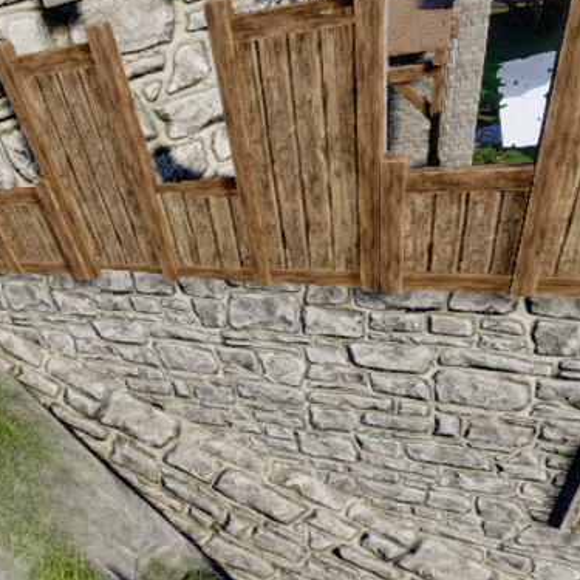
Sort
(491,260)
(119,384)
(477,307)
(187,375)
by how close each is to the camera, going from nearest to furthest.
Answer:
(491,260), (477,307), (187,375), (119,384)

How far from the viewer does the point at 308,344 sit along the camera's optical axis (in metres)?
4.95

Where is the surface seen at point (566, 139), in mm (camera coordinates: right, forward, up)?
(1607, 3360, 869)

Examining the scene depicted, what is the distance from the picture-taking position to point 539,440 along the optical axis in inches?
196

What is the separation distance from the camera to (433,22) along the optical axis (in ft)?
50.8

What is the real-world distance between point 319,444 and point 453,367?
78.5 inches

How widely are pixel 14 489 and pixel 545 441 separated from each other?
18.3 ft

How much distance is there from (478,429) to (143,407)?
395 centimetres

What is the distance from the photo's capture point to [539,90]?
3787 cm

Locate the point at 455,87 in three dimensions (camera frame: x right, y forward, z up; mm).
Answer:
(5081, 17591, 6361)

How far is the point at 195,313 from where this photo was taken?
5.08 metres

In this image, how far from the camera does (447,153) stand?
18.9m

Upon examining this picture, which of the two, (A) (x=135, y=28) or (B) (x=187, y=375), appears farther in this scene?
(B) (x=187, y=375)

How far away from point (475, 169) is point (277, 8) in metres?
1.64

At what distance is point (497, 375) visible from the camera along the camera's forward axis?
182 inches

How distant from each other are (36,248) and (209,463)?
138 inches

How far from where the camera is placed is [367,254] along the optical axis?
4.13m

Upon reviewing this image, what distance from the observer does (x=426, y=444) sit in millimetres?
5411

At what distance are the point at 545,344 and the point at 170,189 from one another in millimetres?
3310

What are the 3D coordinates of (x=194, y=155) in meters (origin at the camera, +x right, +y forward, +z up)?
(-1.07, 5.44, 1.44)

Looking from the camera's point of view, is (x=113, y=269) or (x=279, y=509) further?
(x=279, y=509)

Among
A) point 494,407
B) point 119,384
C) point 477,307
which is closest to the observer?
point 477,307

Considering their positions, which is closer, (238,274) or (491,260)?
(491,260)
